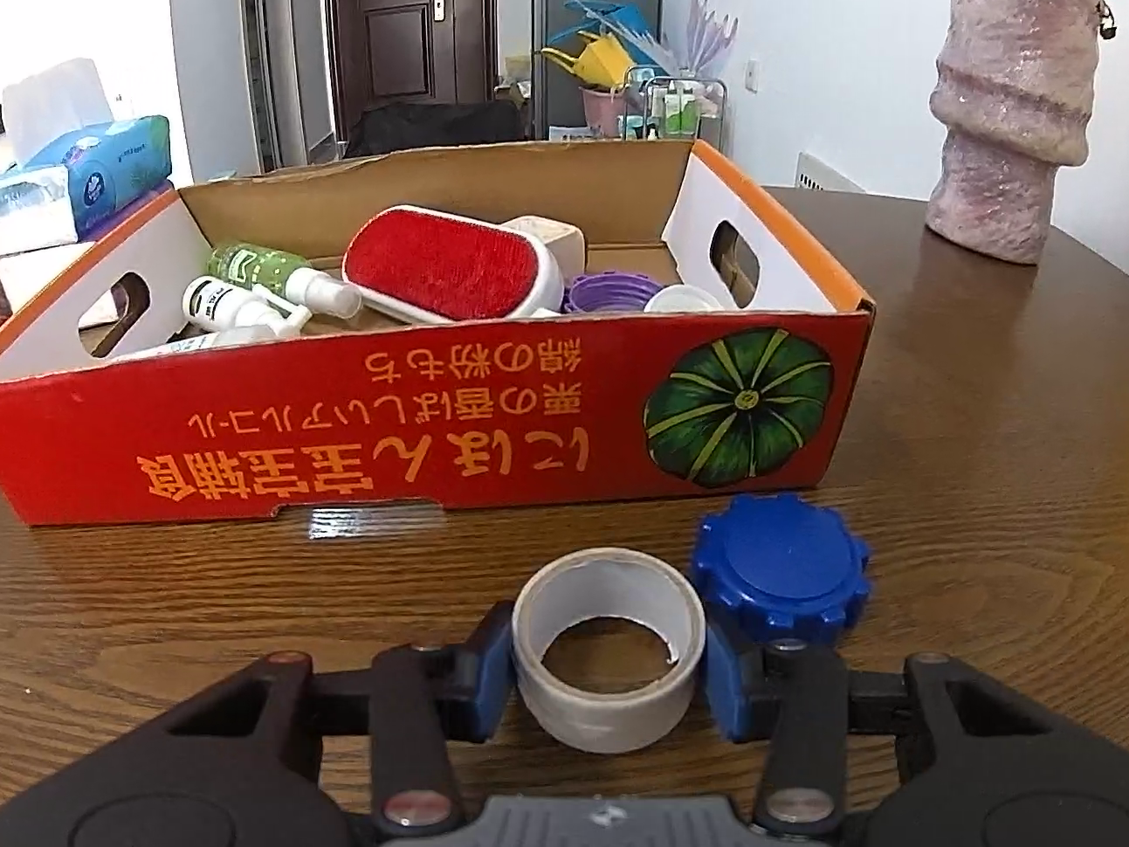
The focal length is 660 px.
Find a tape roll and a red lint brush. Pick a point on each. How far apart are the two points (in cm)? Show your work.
Tape roll: pixel (631, 585), depth ≈ 15.8 cm
Red lint brush: pixel (423, 266), depth ≈ 28.2 cm
Difference across the image ≈ 15.0 cm
Depth difference = 28.2 − 15.8 = 12.4 cm
Straight-line distance = √(difference across the image² + depth difference²) = √(15.0² + 12.4²) = 19.5 cm
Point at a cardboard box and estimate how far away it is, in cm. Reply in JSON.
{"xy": [582, 408], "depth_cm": 18.7}
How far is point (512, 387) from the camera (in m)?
0.179
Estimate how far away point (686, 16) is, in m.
2.013
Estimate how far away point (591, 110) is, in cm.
243.8
